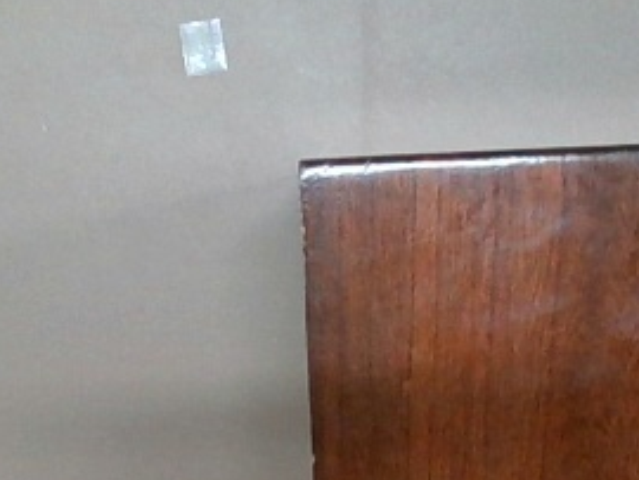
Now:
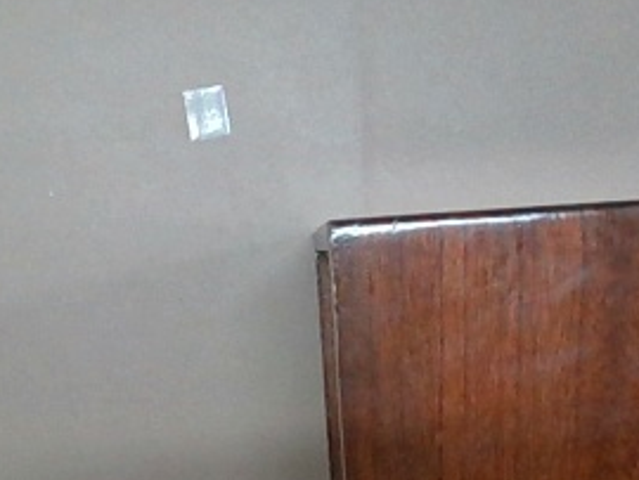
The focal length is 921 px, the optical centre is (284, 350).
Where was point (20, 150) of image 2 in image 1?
[12, 82]
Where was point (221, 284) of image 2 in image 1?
[214, 224]
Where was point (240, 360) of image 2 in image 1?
[232, 302]
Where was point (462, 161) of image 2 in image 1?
[465, 102]
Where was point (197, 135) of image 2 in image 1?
[193, 70]
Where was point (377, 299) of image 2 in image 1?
[346, 242]
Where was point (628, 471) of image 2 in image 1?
[602, 427]
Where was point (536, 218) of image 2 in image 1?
[514, 162]
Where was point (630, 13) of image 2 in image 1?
out of view
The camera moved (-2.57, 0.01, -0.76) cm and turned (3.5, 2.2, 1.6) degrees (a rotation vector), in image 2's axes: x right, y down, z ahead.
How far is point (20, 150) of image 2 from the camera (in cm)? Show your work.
Match in image 1: (12, 82)
Lens distortion: small
Corrected for the turn = (12, 82) rotated by (-3.5, -2.2, -1.6) degrees = (-29, 147)
Shift in x = -29 - 20 = -49 px
Pixels from centre = -29 - 284 = -313 px
Depth = (focal length * move right - pixels from centre * move ahead) / shift = (921 * (-2.57) - (-313) * (-0.76)) / (-49) = (-2366.97 - 237.88) / (-49) = -2604.85 / (-49) = 53.2 cm
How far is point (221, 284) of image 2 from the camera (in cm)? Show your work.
Match in image 1: (214, 224)
Lens distortion: small
Corrected for the turn = (214, 224) rotated by (-3.5, -2.2, -1.6) degrees = (176, 283)
Shift in x = 176 - 221 = -45 px
Pixels from centre = 176 - 284 = -108 px
Depth = (focal length * move right - pixels from centre * move ahead) / shift = (921 * (-2.57) - (-108) * (-0.76)) / (-45) = (-2366.97 - 82.08) / (-45) = -2449.05 / (-45) = 54.4 cm
